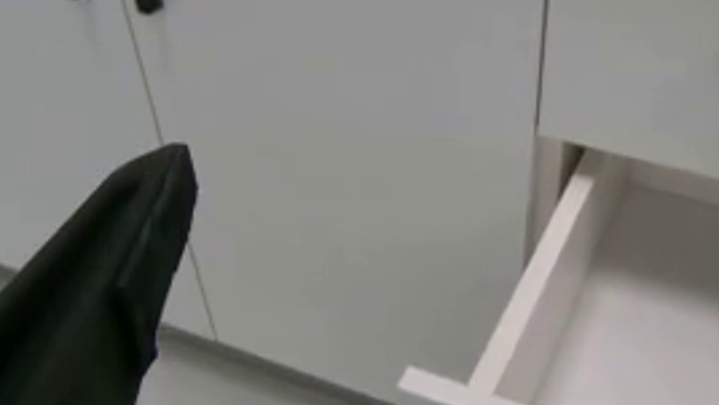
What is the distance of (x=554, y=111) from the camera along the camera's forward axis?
0.667m

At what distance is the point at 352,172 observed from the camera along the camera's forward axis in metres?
0.808

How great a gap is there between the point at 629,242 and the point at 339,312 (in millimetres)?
315

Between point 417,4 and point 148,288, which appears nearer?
point 148,288

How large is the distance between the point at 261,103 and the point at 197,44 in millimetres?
75

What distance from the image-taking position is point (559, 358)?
736 millimetres

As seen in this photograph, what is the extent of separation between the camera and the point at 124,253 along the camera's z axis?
0.109 metres

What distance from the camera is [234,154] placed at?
867 millimetres

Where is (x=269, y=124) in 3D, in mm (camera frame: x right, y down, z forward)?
(-79, -70, 818)

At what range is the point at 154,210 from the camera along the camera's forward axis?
0.116 meters

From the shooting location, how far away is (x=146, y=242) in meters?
0.114

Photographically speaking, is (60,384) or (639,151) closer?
(60,384)

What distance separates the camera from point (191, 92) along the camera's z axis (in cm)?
84.2

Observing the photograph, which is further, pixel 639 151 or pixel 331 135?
pixel 331 135

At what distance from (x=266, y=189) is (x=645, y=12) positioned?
1.385 ft

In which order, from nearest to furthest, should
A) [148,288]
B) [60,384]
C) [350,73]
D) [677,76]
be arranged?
[60,384] < [148,288] < [677,76] < [350,73]

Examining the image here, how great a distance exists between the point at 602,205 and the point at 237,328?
1.569 ft

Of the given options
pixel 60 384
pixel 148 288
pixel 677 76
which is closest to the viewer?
pixel 60 384

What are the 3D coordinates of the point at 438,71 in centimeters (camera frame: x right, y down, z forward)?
(6.4, -10.3, 69.4)

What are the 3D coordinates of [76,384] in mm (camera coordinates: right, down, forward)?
(-28, 19, 94)

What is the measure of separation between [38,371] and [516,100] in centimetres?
61.3

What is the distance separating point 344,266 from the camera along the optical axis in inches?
35.16
